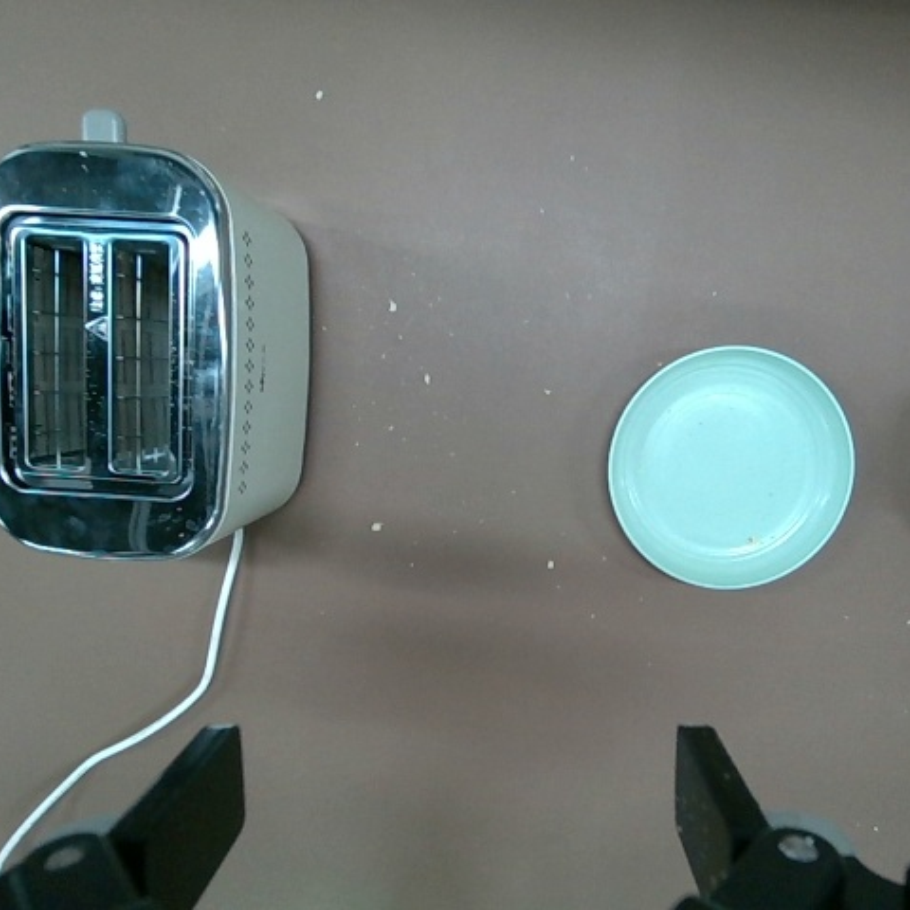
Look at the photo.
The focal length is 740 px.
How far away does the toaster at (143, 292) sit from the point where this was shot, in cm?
45.9 centimeters
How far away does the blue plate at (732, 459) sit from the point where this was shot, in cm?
60.7 centimeters
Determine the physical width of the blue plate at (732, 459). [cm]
19.8 centimeters
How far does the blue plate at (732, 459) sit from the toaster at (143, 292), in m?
0.453 meters
